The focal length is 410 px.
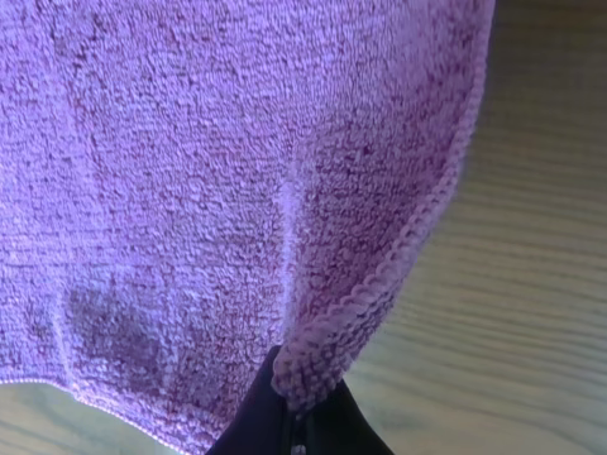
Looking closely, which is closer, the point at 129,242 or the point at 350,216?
the point at 350,216

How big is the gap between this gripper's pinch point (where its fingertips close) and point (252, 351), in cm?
6.5

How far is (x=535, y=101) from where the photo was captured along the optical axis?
0.129 metres

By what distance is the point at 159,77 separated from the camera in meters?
0.136

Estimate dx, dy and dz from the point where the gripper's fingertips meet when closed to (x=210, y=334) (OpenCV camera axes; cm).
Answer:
(-3.4, 0.8, 6.6)

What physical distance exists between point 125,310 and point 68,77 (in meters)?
0.091

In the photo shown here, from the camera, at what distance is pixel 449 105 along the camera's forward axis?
0.410 feet

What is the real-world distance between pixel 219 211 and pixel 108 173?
4.4cm

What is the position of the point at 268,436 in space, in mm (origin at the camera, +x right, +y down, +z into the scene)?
(-5, 29, 57)

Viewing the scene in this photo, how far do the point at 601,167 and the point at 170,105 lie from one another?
143 mm

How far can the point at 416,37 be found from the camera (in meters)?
0.122

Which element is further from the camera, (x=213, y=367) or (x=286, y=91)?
(x=213, y=367)

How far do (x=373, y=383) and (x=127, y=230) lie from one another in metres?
0.120

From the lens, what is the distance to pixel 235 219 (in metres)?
0.149

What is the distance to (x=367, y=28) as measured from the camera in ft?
0.408

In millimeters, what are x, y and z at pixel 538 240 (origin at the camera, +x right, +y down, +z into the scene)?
(82, 5, 145)

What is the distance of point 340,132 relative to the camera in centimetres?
13.4

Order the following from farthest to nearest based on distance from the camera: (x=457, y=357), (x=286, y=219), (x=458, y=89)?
1. (x=457, y=357)
2. (x=286, y=219)
3. (x=458, y=89)

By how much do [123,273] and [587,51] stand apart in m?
0.176

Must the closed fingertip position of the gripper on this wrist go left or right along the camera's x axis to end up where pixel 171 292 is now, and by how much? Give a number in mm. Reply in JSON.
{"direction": "left", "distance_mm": 49}

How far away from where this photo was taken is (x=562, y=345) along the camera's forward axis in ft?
0.520

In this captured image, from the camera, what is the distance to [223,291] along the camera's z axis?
15.6 centimetres

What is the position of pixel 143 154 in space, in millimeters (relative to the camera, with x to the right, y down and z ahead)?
(-58, -26, 146)

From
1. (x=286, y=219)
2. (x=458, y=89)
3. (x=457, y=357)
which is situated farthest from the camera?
(x=457, y=357)

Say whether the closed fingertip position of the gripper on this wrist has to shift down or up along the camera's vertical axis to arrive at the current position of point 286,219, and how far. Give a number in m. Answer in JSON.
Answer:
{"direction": "up", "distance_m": 0.037}
